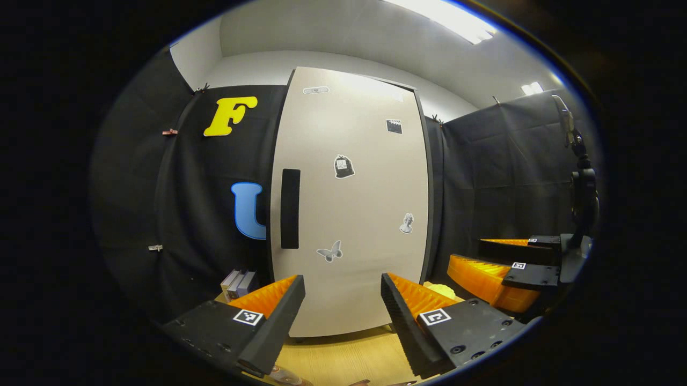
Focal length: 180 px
**Question:** is the spot at pixel <333, 295> closer than 60 centimeters to the camera
[A] No
[B] Yes
**Answer:** [B] Yes

**Question:** Is the dark vertical handle @ <290, 209> more distant from the camera than 27 centimeters?
[A] No
[B] Yes
**Answer:** [B] Yes

**Question:** Estimate how far from the lens the cabinet door @ <349, 209> is.
[A] 10.4 centimeters
[B] 37.1 centimeters
[C] 19.6 centimeters
[D] 5.5 centimeters
**Answer:** [B] 37.1 centimeters

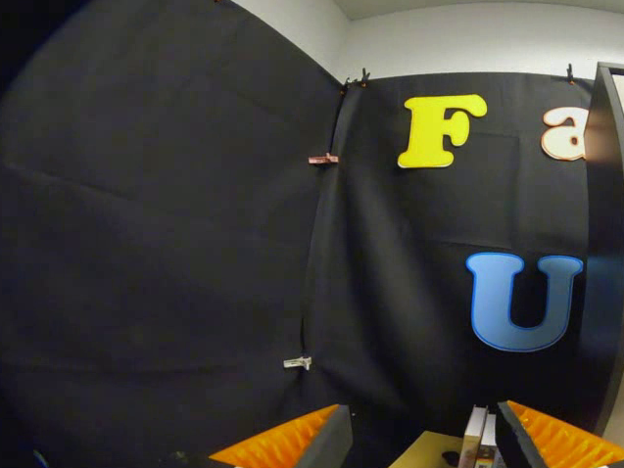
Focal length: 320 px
**Question:** is the spot at pixel <202, 162> closer than 100 centimeters to the camera
[A] No
[B] Yes
**Answer:** [B] Yes

**Question:** Is the spot at pixel <194, 218> more distant from the camera than 30 centimeters?
[A] Yes
[B] No
**Answer:** [A] Yes

**Question:** Estimate how far from the lens the spot at pixel <444, 205> is.
[A] 85.2 centimeters
[B] 32.6 centimeters
[C] 20.1 centimeters
[D] 52.7 centimeters
**Answer:** [A] 85.2 centimeters

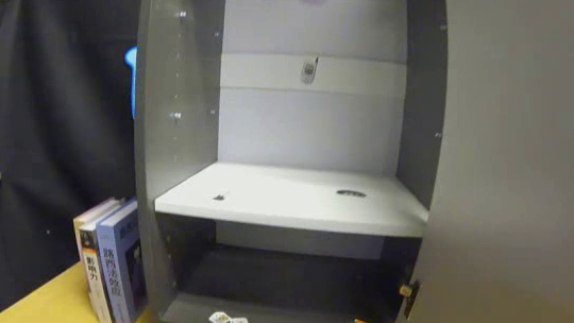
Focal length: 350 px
**Question:** is the spot at pixel <544, 234> closer than 40 centimeters to the camera
[A] No
[B] Yes
**Answer:** [B] Yes

**Question:** Is the spot at pixel <64, 215> more distant from the camera than 200 centimeters?
[A] No
[B] Yes
**Answer:** [A] No

**Question:** Estimate how far from the lens the spot at pixel <467, 179> is.
[A] 30.8 centimeters
[B] 14.7 centimeters
[C] 134.9 centimeters
[D] 64.5 centimeters
**Answer:** [A] 30.8 centimeters

